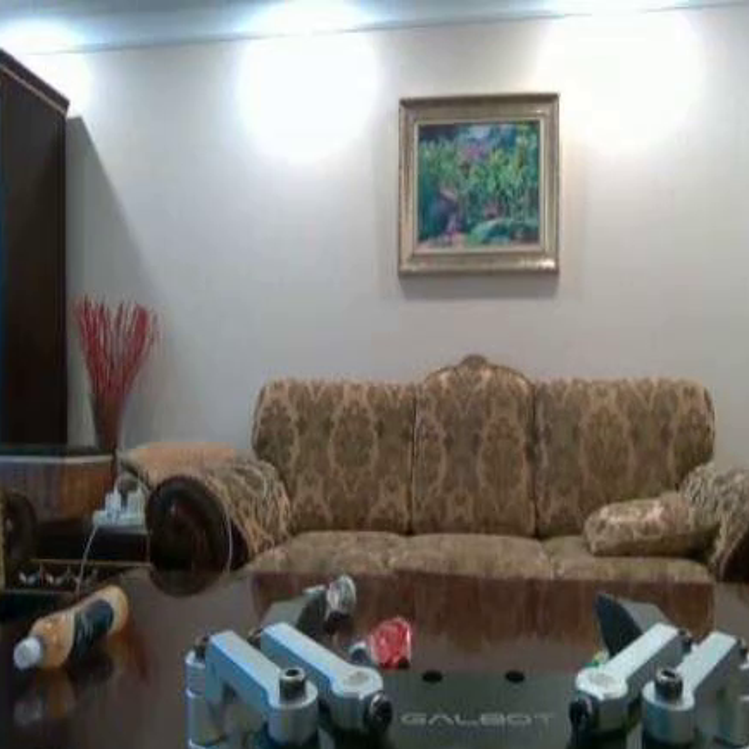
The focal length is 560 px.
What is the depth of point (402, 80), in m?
2.82
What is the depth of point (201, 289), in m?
2.91
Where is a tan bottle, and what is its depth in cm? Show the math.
Position in the image: (68, 634)
Endpoints: (13, 660), (127, 605)
Size in the image = sqrt((127 - 13)^2 + (660 - 605)^2) = 127 px
Real size: about 20.1 cm
Depth = focal length * real size / size in the image = 560 * 20.1 / 127 = 88.6 cm
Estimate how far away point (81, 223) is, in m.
2.97
